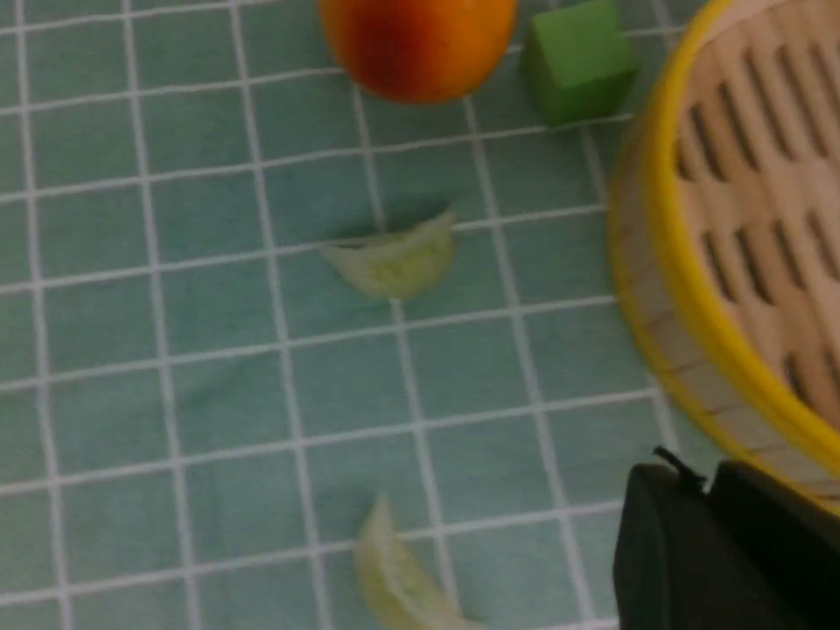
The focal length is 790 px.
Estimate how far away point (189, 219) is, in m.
0.337
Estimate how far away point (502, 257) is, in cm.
33.3
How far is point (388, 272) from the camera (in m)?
0.317
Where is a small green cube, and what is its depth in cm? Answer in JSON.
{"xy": [578, 56], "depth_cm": 32.4}
